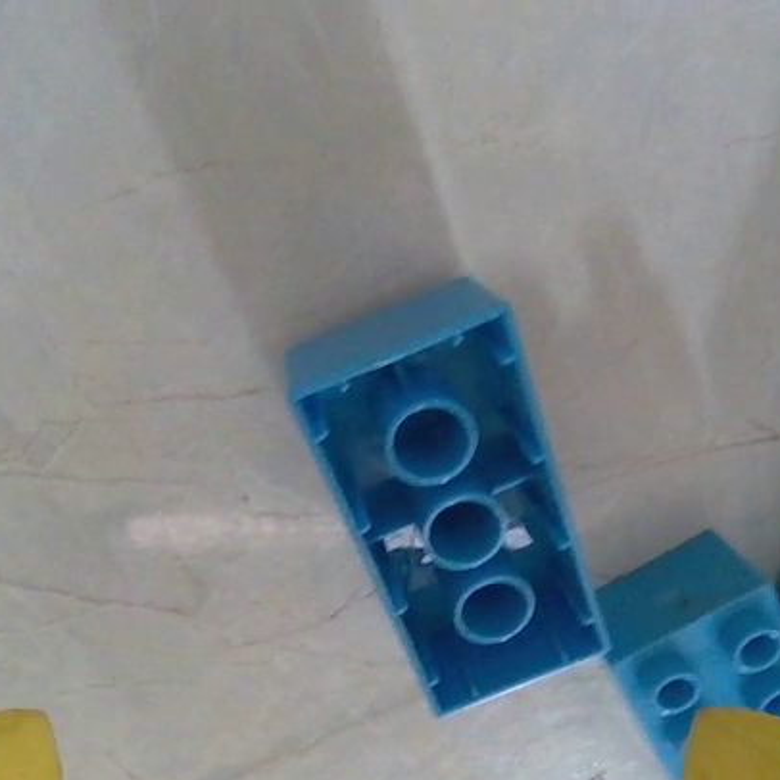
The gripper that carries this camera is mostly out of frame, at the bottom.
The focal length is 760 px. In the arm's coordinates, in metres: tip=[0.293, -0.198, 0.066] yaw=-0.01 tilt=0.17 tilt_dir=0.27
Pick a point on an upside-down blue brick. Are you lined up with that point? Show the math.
Upside-down blue brick: at (448, 519)
Spot straight below the gripper: (326, 551)
Error right in the picture ≈ 0.018 m
Error up in the picture ≈ 0.013 m
Picture right, in the arm's axes = (cos(yaw), sin(yaw)) = (cos(-0.01), sin(-0.01)) = (1.000, -0.010)
Picture up, in the arm's axes = (-sin(yaw), cos(yaw)) = (0.010, 1.000)
Move = error right · picture right + error up · picture up = 0.018 · (1.000, -0.010) + 0.013 · (0.010, 1.000) = (0.018, 0.013) m
Goal = tip + move = (0.293, -0.198) + (0.018, 0.013) = (0.311, -0.185) m
Distance to move = √(0.018² + 0.013²) = 0.022 m
Lined up (within 0.02 m)? 0.022 ≥ 0.02, so no
